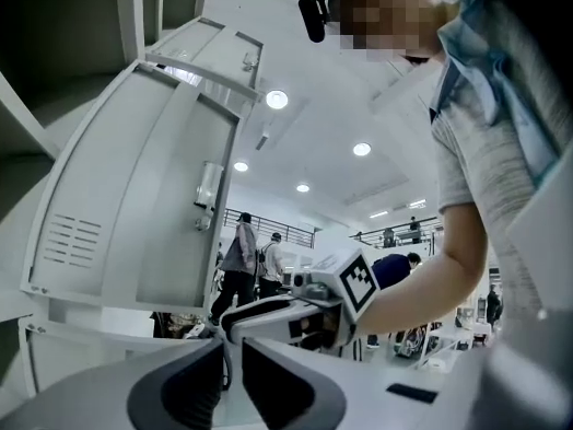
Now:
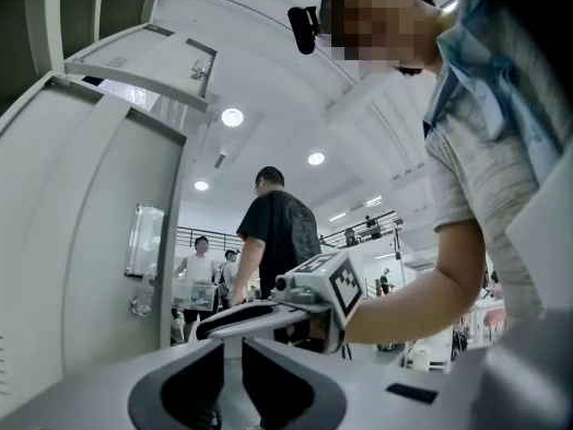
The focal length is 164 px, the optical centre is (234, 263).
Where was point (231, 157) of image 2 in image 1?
[273, 139]
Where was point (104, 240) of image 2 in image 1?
[182, 179]
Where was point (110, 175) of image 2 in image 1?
[187, 140]
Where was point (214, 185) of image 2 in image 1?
[255, 167]
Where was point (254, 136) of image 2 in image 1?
[298, 120]
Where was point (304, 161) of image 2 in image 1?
[349, 151]
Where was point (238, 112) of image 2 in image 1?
[283, 94]
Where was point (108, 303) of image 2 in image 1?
[179, 218]
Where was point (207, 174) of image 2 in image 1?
[247, 155]
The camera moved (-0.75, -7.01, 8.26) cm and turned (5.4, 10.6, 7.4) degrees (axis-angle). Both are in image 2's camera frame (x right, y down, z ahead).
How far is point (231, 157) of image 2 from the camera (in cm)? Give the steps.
Match in image 1: (273, 139)
Lens distortion: too large to triangulate
Estimated depth ≈ 402.7 cm
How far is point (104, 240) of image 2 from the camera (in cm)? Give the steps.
Match in image 1: (182, 179)
Lens distortion: too large to triangulate
Estimated depth ≈ 13.7 cm
